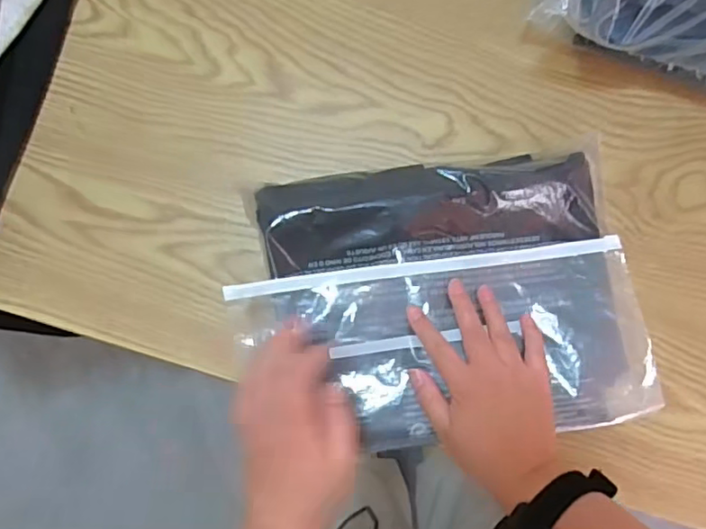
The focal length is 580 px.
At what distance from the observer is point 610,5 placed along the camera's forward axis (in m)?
0.420

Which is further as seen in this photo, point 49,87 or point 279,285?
point 49,87

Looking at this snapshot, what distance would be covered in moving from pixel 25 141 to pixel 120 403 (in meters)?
0.945

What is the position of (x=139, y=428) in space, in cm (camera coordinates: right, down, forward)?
(-48.5, 37.4, 136.3)

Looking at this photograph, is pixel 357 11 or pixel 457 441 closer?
pixel 457 441

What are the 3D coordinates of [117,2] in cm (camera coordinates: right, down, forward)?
(-21.5, -24.1, 55.0)

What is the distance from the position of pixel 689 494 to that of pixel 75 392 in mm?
1236

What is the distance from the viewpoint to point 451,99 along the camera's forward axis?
523 mm

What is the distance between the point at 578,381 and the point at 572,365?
1.3 centimetres

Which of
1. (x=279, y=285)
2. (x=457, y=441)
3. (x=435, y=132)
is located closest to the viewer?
(x=457, y=441)

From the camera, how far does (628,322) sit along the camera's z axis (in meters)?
0.474

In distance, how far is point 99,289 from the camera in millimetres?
536

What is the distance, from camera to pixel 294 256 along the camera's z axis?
1.551ft

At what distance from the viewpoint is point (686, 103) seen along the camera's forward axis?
510mm

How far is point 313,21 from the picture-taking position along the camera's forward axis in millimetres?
536

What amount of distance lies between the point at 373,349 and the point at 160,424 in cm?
105.4

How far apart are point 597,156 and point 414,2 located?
217mm

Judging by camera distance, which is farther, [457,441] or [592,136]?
[592,136]

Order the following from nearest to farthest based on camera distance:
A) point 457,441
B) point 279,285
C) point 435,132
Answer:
point 457,441 < point 279,285 < point 435,132

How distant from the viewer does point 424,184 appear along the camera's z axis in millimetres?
472

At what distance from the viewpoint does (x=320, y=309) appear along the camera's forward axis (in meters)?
0.468

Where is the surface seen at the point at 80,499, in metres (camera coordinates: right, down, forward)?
(-0.607, 0.527, 1.347)

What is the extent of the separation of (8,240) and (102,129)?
0.421ft
